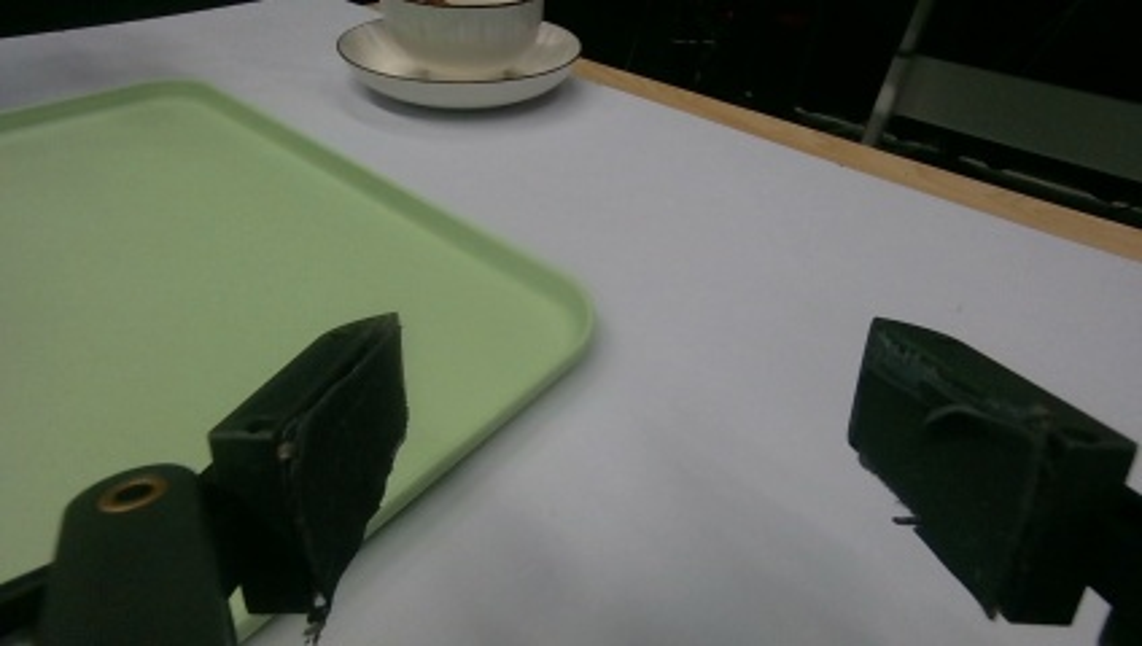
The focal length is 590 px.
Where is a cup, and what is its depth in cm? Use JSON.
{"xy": [464, 36], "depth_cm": 38.0}
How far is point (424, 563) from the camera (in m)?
0.168
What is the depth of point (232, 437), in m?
0.062
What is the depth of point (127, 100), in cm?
38.3
